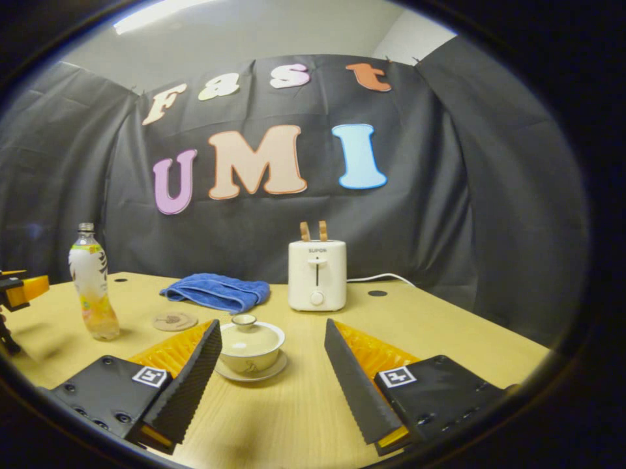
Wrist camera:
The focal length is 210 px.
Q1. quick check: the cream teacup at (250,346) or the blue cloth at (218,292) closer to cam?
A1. The nearer one is the cream teacup.

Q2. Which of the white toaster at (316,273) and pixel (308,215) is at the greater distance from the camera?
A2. Looks like pixel (308,215).

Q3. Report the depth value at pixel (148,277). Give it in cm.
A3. I'd say 67.1 centimetres.

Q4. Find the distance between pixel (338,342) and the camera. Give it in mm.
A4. It's 113 millimetres away.

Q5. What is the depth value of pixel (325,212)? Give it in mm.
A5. That's 768 millimetres.

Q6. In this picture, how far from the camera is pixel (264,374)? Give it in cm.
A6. I'd estimate 19.0 centimetres.

